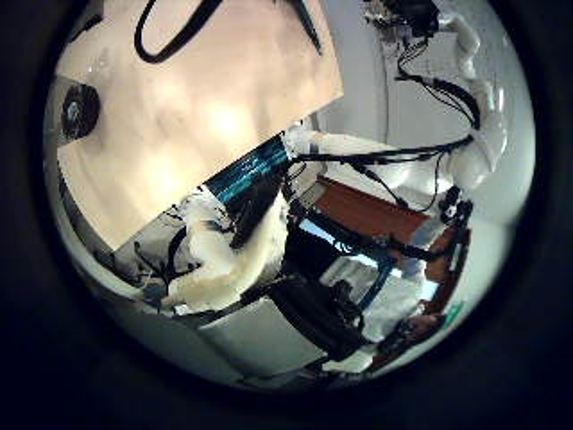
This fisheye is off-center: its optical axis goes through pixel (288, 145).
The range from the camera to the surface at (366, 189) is 143.9 cm.
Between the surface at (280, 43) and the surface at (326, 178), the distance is 174.2 cm.
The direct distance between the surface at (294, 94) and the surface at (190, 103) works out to 34.6 cm.
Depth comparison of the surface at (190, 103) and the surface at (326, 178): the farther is the surface at (326, 178).
